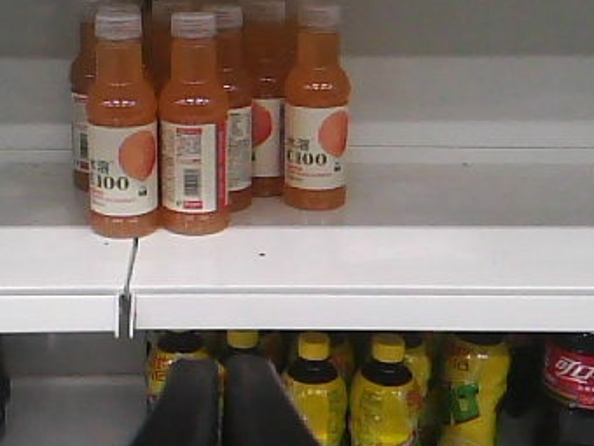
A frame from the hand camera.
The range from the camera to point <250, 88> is 83 centimeters.
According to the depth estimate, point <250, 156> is 85 centimeters from the camera.
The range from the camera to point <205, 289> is 69 centimeters.
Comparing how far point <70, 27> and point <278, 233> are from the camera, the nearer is point <278, 233>.
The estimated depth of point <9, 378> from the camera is 108 centimeters.
